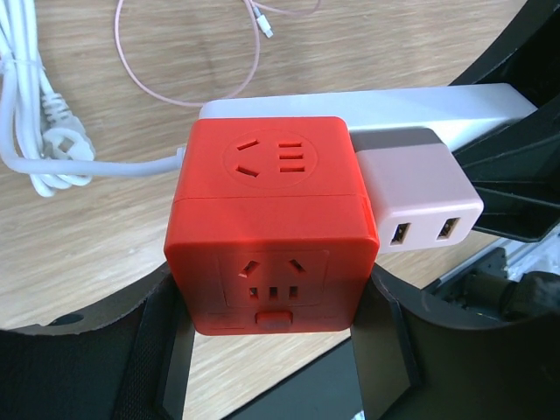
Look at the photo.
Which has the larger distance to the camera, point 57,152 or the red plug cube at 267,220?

point 57,152

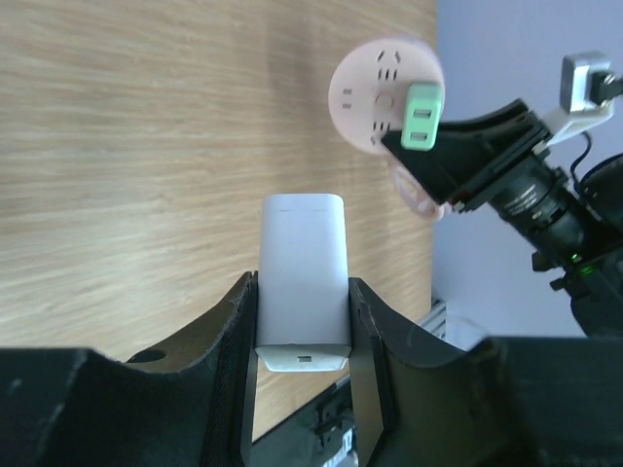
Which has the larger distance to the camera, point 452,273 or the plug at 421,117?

point 452,273

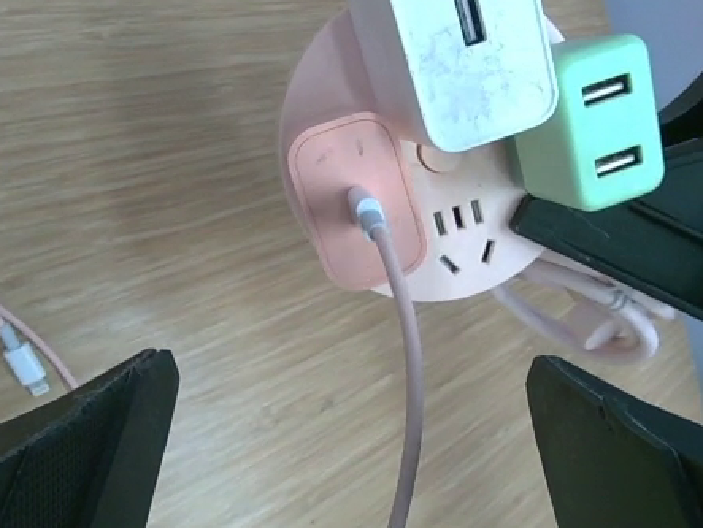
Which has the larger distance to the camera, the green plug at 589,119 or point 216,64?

point 216,64

